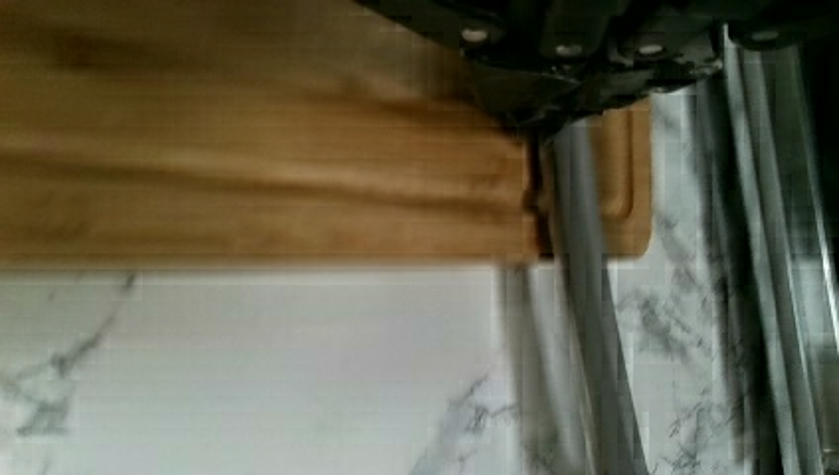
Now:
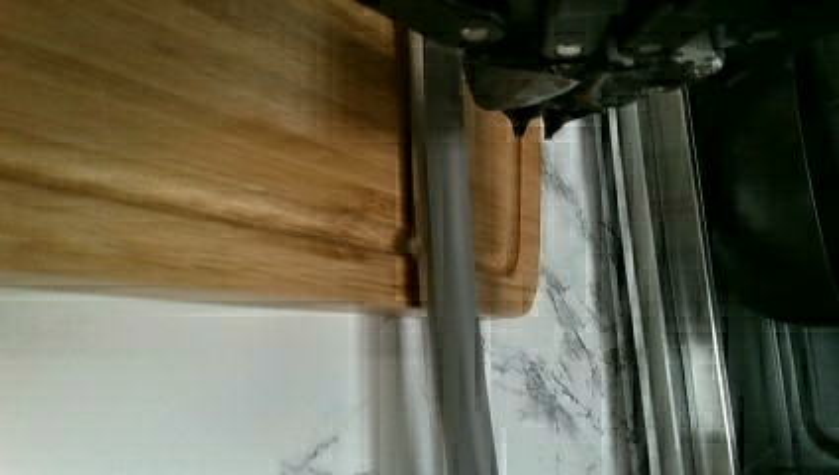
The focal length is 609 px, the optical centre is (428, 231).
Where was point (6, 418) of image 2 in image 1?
[249, 377]
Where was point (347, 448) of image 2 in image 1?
[495, 386]
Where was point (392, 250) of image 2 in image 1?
[521, 210]
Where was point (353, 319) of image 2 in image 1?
[489, 273]
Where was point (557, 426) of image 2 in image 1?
[671, 356]
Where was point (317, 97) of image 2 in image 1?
[451, 79]
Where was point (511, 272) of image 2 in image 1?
[627, 216]
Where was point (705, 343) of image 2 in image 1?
[815, 265]
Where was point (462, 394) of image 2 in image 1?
[599, 337]
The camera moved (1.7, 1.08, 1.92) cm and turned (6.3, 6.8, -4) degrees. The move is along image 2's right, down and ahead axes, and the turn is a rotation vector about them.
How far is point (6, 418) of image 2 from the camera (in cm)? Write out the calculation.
Same point in image 1: (249, 377)
Lens distortion: small
Corrected for the turn = (249, 377) rotated by (-6.3, -6.8, 4) degrees = (146, 442)
Disparity in x = 146 - 6 = 140 px
Pixels from centre = 146 - 428 = -282 px
Depth = (focal length * move right - pixels from centre * move ahead) / disparity = (609 * 1.7 - (-282) * 1.92) / 140 = (1035.3 - (-541.44)) / 140 = 1576.74 / 140 = 11.3 cm
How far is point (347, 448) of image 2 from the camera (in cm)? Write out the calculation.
Same point in image 1: (495, 386)
Lens distortion: small
Corrected for the turn = (495, 386) rotated by (-6.3, -6.8, 4) degrees = (410, 461)
Disparity in x = 410 - 347 = 63 px
Pixels from centre = 410 - 428 = -18 px
Depth = (focal length * move right - pixels from centre * move ahead) / disparity = (609 * 1.7 - (-18) * 1.92) / 63 = (1035.3 - (-34.56)) / 63 = 1069.86 / 63 = 17.0 cm
